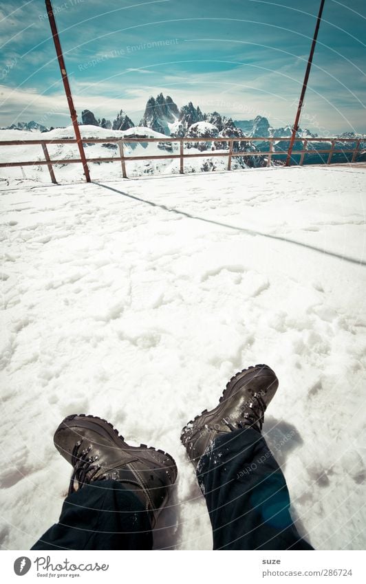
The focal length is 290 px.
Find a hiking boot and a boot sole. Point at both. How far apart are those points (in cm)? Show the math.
Hiking boot: at (114, 461), depth ≈ 69.0 cm
Boot sole: at (118, 438), depth ≈ 72.4 cm
Gap in the image plane ≈ 3.7 cm
Depth gap = 72.4 − 69.0 = 3.4 cm
Straight-line distance = √(gap in the image plane² + depth gap²) = √(3.7² + 3.4²) = 5.0 cm
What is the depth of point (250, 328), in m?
1.010
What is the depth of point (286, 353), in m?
0.909
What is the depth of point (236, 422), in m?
0.742
